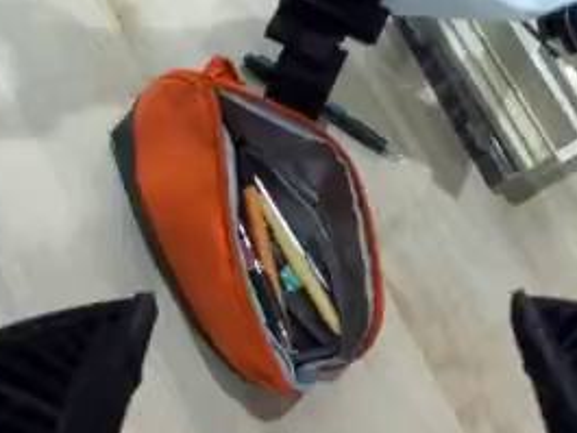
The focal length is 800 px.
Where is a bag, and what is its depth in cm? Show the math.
Pixel: (240, 181)
Edge pixels: (183, 70), (335, 374)
Size in the image = sqrt((335 - 183)**2 + (374 - 70)**2) = 340 px
Real size ~ 21.4 cm
Distance from the camera = focal length * real size / size in the image = 800 * 21.4 / 340 = 50.4 cm
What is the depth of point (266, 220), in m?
0.54
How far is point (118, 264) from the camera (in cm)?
52.1
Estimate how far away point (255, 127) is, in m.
0.50
